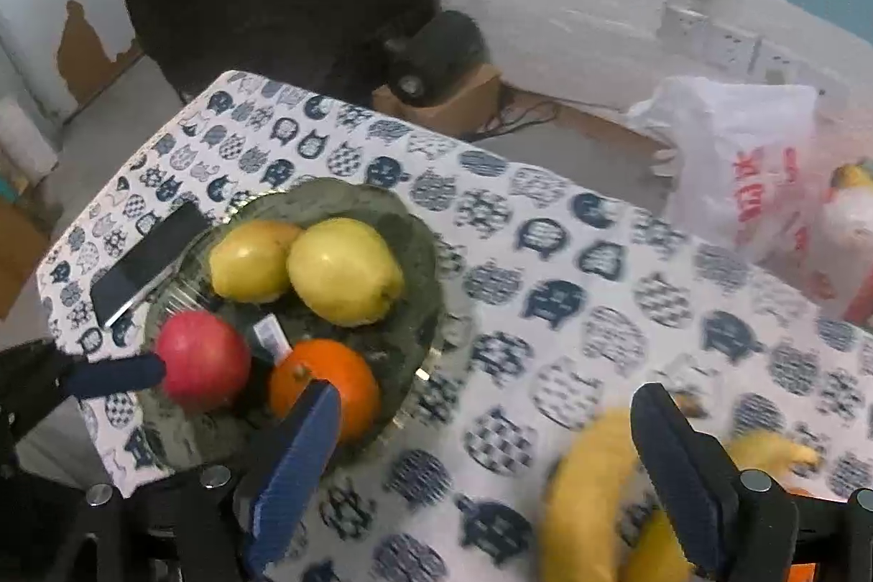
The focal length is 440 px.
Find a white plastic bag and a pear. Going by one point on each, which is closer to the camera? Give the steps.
White plastic bag: pixel (744, 141), depth ~ 54.8 cm
Pear: pixel (345, 271), depth ~ 27.0 cm
Depths: 27.0 < 54.8
Closer to the camera: pear
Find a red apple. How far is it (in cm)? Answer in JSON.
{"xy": [205, 355], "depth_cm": 23.9}
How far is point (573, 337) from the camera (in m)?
0.257
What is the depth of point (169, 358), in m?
0.230
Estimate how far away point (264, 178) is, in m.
0.405
